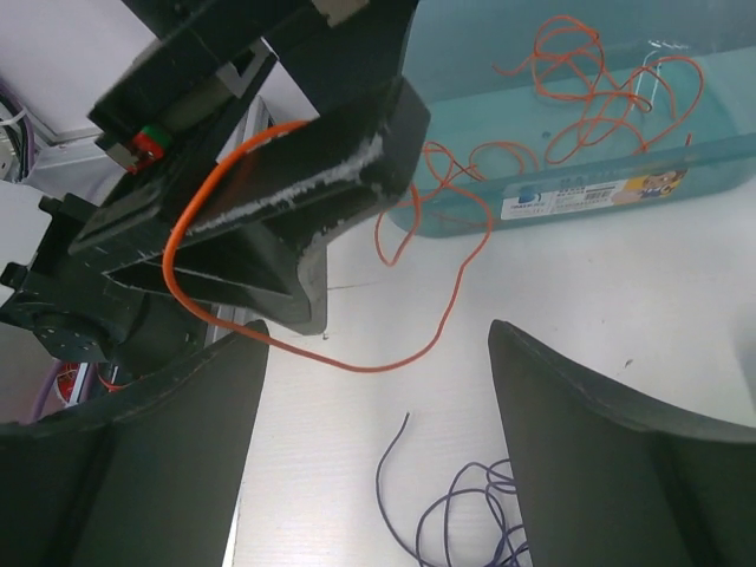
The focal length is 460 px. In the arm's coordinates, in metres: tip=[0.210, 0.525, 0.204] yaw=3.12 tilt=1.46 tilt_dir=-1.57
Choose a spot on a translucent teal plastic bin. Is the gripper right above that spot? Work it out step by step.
Translucent teal plastic bin: pixel (461, 36)
Going straight down, the gripper lands at: (375, 343)
Gap right in the image ≈ 0.060 m
Gap up in the image ≈ 0.377 m
Image right, in the arm's axes = (cos(yaw), sin(yaw)) = (cos(3.12), sin(3.12)) = (-1.000, 0.022)
Image up, in the arm's axes = (-sin(yaw), cos(yaw)) = (-0.022, -1.000)
Move = gap right × image right + gap up × image up = 0.060 × (-1.000, 0.022) + 0.377 × (-0.022, -1.000) = (-0.068, -0.376) m
New position = tip + move = (0.210, 0.525) + (-0.068, -0.376) = (0.142, 0.149) m
Distance to move = √((-0.068)² + (-0.376)²) = 0.382 m
Lined up (within 0.02 m)? 0.382 ≥ 0.02, so no
